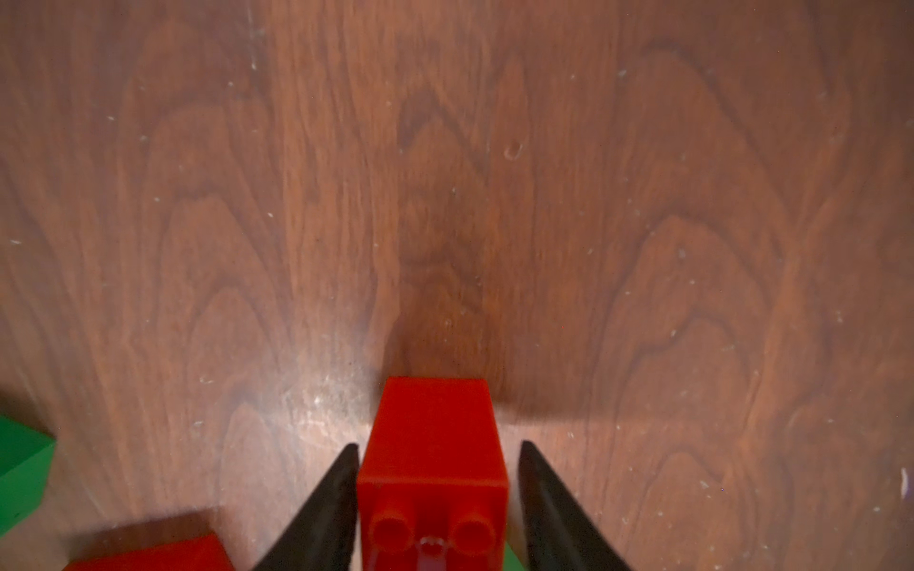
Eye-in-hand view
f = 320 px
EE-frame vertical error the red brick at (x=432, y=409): Up by 2 cm
